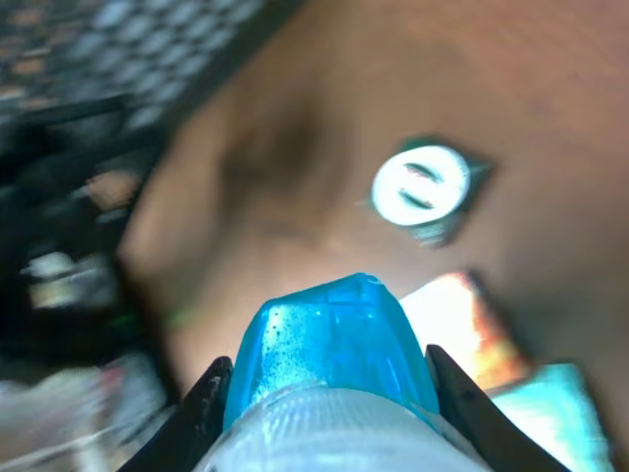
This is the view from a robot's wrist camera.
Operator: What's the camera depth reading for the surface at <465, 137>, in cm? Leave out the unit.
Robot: 31.7
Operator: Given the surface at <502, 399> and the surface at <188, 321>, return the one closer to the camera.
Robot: surface at <502, 399>
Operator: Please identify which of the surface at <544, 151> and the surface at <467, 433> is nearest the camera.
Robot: surface at <467, 433>
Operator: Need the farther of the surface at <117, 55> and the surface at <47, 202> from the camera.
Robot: surface at <117, 55>
